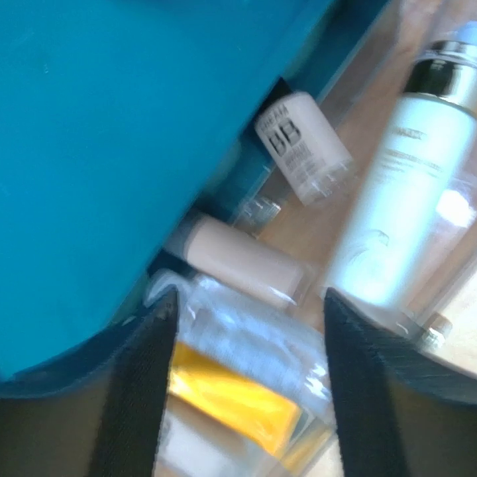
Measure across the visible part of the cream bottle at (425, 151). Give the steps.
Real size ~ 4.1 cm
Opposite edges: (384, 133), (459, 167)
Size in the image = sqrt((459 - 384)**2 + (167 - 133)**2) = 82 px
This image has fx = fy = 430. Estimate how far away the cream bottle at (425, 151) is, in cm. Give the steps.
Distance from the camera = focal length * real size / size in the image = 430 * 4.1 / 82 = 21.5 cm
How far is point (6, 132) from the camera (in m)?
0.232
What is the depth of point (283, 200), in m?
0.354
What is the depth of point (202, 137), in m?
0.200
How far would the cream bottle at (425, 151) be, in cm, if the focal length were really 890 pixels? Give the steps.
Distance from the camera = focal length * real size / size in the image = 890 * 4.1 / 82 = 44.5 cm
